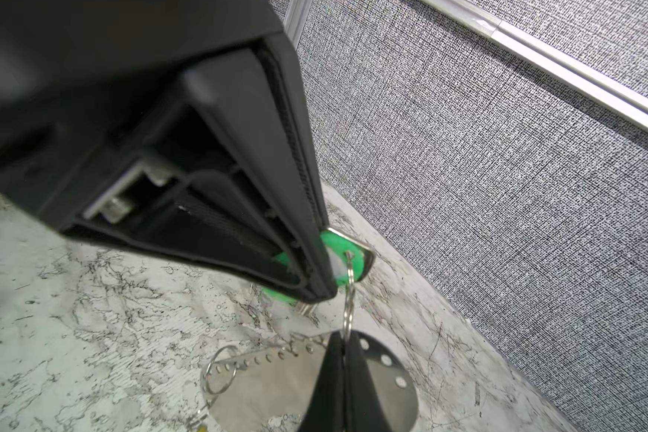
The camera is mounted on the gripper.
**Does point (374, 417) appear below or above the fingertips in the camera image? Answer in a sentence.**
In the camera image, point (374, 417) is below the fingertips.

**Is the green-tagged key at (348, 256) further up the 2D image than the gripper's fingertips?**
Yes.

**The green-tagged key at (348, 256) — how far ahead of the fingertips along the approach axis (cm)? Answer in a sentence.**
The approach-axis offset between the TCP and the green-tagged key at (348, 256) is 1.0 cm.

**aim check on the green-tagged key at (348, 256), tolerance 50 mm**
Yes

